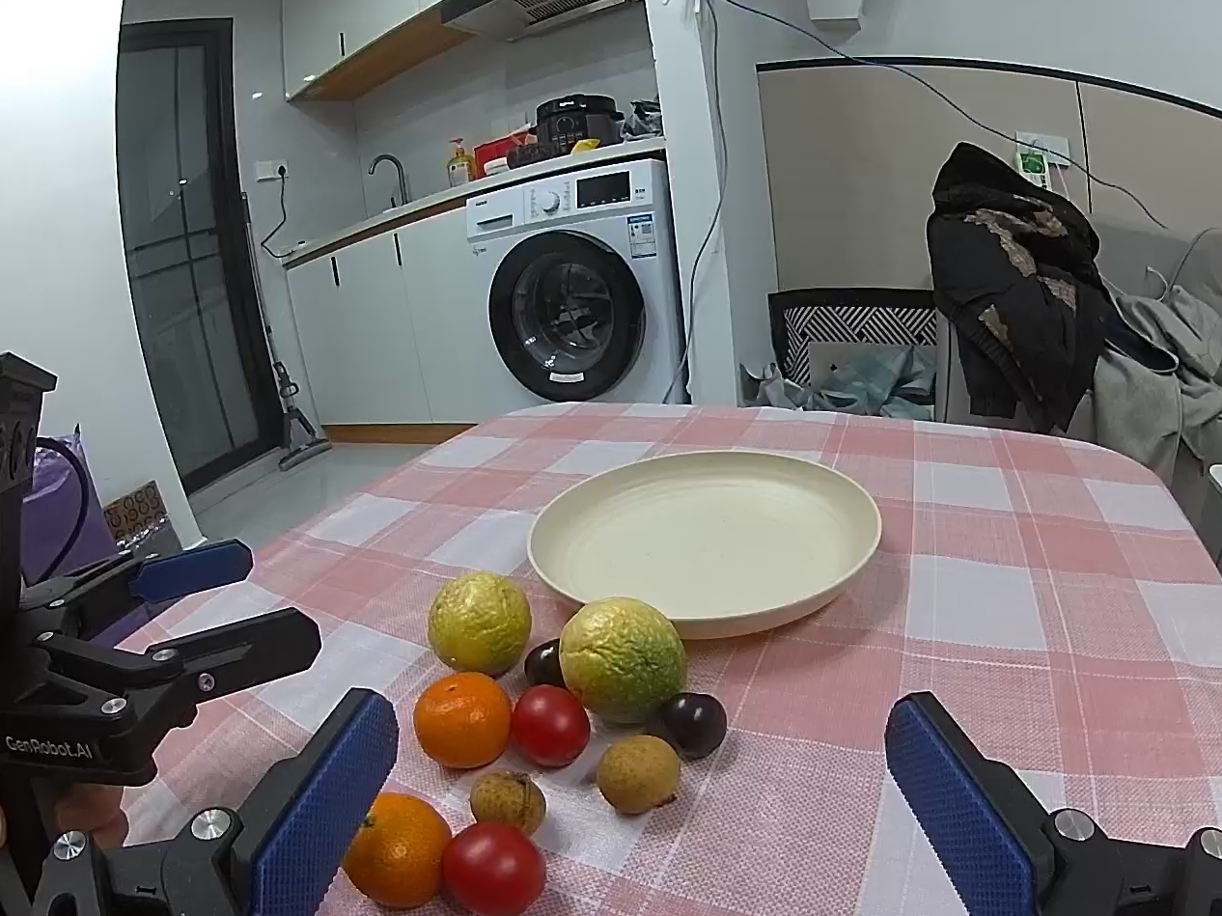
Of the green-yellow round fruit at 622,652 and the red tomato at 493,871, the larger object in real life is the green-yellow round fruit.
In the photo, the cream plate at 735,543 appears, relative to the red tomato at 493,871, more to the right.
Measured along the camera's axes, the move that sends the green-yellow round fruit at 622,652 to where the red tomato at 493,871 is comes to 4 cm to the left, 6 cm down and 6 cm back.
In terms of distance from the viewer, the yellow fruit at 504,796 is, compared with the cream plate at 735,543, closer.
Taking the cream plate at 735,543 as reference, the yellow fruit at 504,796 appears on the left side in the photo.
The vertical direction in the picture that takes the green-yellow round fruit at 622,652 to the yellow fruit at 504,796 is down.
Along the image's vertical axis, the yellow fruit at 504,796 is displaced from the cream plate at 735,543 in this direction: down.
